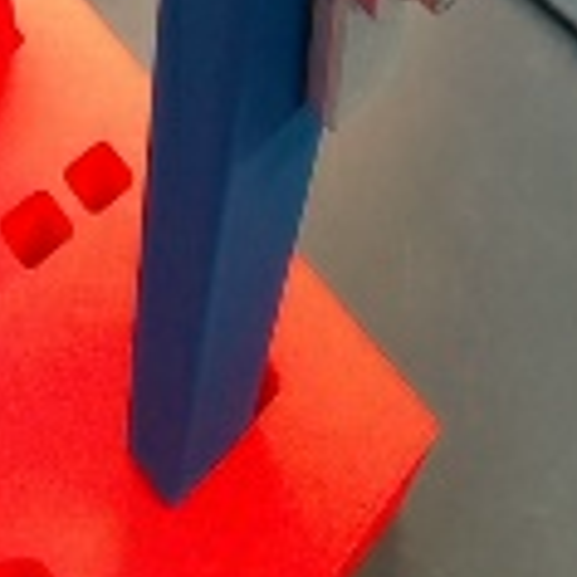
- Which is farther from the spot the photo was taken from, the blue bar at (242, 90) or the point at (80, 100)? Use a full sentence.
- Of the blue bar at (242, 90) and the point at (80, 100), the camera is farther from the point at (80, 100).
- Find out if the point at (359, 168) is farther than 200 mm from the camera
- Yes.
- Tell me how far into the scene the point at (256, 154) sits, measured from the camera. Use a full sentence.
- The point at (256, 154) has a depth from the camera of 14.7 cm.
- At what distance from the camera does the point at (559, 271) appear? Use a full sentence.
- Looking through the camera, the point at (559, 271) is about 32.9 cm away.
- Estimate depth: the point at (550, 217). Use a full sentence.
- From where the picture was taken, the point at (550, 217) is about 34.1 cm away.
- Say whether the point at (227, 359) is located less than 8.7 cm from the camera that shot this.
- No.
